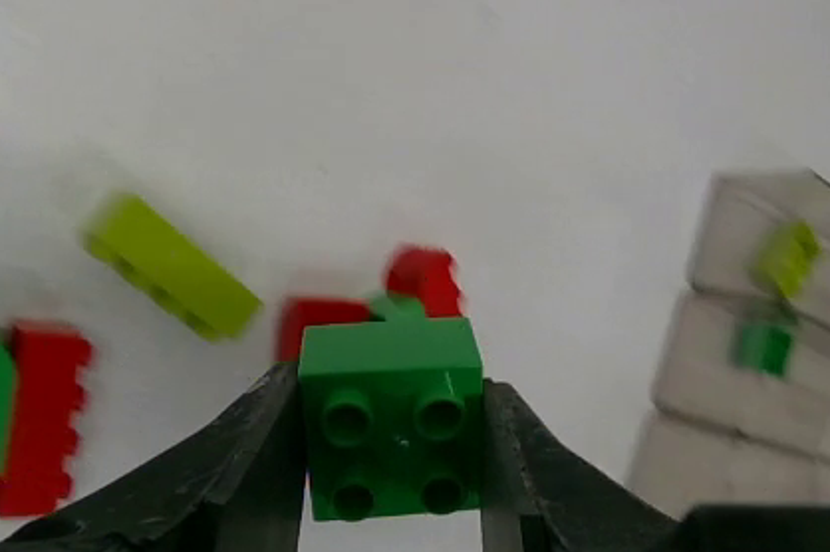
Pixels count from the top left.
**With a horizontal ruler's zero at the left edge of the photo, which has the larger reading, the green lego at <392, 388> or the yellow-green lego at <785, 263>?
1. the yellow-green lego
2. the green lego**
1

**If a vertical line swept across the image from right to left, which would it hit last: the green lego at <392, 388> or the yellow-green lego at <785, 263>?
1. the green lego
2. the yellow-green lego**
1

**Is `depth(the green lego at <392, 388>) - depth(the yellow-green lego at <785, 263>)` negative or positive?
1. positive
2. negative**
2

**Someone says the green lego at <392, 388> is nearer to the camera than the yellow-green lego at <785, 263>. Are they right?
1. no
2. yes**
2

